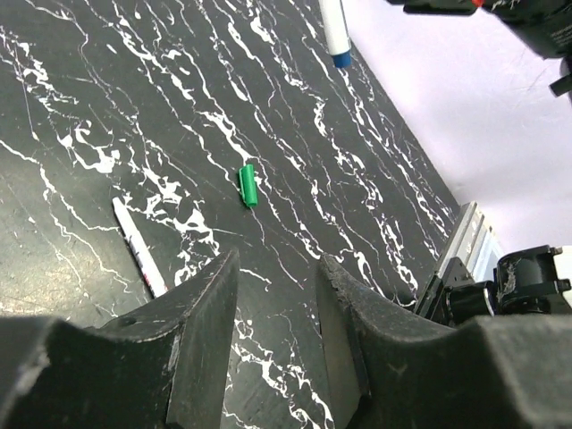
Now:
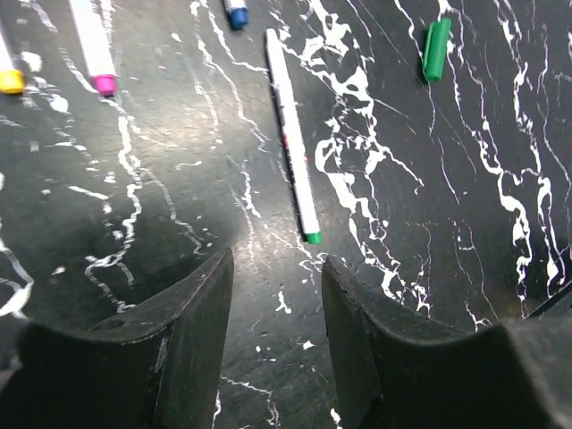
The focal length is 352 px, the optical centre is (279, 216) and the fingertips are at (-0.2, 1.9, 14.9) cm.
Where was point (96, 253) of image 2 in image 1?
out of view
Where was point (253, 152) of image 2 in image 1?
[119, 296]
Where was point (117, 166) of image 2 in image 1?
out of view
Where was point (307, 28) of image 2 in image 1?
[145, 190]
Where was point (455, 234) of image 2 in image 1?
[308, 314]
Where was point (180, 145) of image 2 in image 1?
[48, 307]
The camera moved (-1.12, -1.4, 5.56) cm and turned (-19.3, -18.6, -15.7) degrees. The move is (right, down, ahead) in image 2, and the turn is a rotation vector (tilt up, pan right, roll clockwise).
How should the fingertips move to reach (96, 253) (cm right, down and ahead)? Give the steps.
In image 1: out of view, so can't triangulate
Depth by eye ≈ 17.9 cm
Right of the camera = (x - centre x) * depth / focal length = (96 - 279) * 17.9 / 352 = -9.3 cm
Down from the camera = (y - centre y) * depth / focal length = (253 - 216) * 17.9 / 352 = 1.9 cm
From the fingertips = (right, down, depth) - fingertips = (-9.3, 1.9, 17.9) - (-0.2, 1.9, 14.9) = (-9.1, 0.0, 3.0) cm
Would closing now pinch that exact spot? no
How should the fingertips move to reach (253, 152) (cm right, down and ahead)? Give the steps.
In image 1: (119, 296)
Lens distortion: small
Without the rotation = (119, 296) rotated by (19.3, 18.6, 15.7) degrees = (244, 147)
Shift in x = 244 - 253 = -9 px, too small to triangulate
Depth by eye ≈ 20.7 cm
Right of the camera = (x - centre x) * depth / focal length = (253 - 279) * 20.7 / 352 = -1.5 cm
Down from the camera = (y - centre y) * depth / focal length = (152 - 216) * 20.7 / 352 = -3.8 cm
From the fingertips = (right, down, depth) - fingertips = (-1.5, -3.8, 20.7) - (-0.2, 1.9, 14.9) = (-1.3, -5.7, 5.8) cm
Would closing now pinch that exact spot? no
